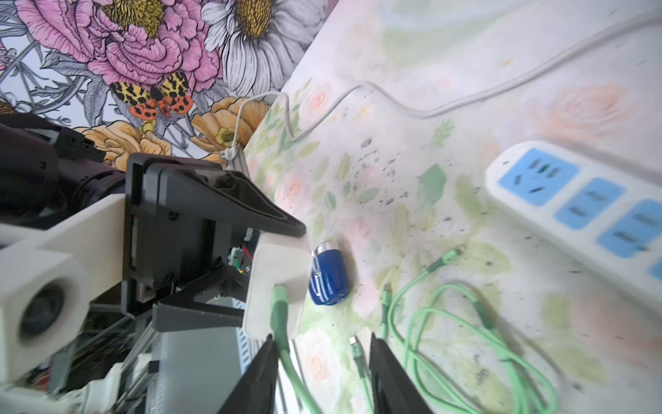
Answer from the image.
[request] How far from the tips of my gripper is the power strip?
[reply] About 0.192 m from the power strip.
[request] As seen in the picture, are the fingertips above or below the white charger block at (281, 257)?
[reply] The fingertips appear below the white charger block at (281, 257) in the picture.
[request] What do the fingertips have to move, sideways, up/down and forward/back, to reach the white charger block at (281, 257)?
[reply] 0.024 m left, 0.013 m up and 0.040 m forward.
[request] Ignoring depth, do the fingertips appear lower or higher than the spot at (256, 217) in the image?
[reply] The fingertips are lower in the image.
